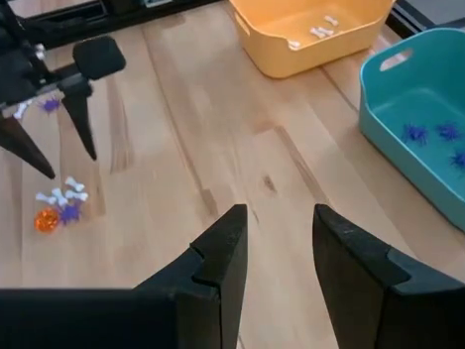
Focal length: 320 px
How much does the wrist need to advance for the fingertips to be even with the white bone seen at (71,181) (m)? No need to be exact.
Estimated 0.24 m.
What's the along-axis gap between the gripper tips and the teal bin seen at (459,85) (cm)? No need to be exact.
Close to 28 cm.
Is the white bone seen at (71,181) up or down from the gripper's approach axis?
To aim directly at the white bone seen at (71,181), the end effector must shift, in its own frame, down.
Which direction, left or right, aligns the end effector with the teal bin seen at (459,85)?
right
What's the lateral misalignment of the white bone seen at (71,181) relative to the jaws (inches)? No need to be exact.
For the white bone seen at (71,181): 9 in to the left.
